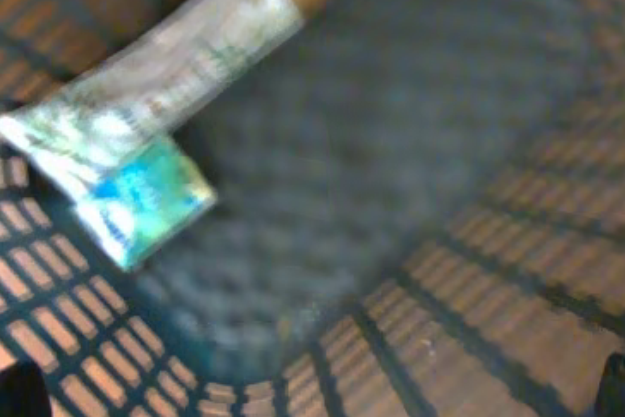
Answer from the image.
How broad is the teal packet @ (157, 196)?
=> Approximately 2 in.
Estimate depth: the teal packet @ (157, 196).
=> Approximately 13 in.
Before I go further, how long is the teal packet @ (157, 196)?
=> Approximately 3 in.
